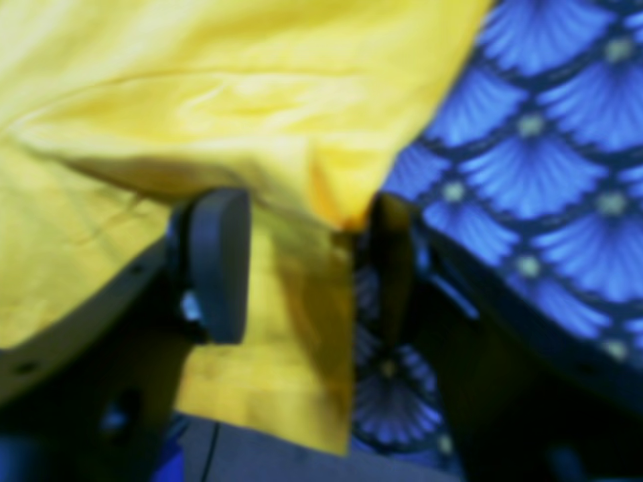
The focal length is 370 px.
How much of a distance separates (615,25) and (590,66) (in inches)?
0.42

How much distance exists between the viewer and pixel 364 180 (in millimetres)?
109

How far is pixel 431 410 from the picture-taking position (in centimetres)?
12.0

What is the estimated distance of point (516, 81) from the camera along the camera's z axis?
4.08 inches

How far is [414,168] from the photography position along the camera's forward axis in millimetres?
108

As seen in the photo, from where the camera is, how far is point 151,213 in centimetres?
14.2

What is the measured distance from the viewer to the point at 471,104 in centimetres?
10.9

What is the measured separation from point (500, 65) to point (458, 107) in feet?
0.049

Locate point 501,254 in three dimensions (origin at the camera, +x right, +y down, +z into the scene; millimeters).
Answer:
(53, 4, 110)

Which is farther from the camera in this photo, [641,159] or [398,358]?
[398,358]

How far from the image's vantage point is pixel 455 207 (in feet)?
0.376

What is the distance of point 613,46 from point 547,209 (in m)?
0.043

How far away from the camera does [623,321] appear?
0.330 ft

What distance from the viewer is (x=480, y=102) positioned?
10.9cm

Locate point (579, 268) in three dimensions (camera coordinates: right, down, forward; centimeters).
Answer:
(7.1, 0.8, 10.3)

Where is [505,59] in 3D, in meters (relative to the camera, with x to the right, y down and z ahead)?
(0.051, -0.051, 0.104)

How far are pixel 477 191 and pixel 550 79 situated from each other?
34 millimetres

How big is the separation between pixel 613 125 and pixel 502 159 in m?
0.026
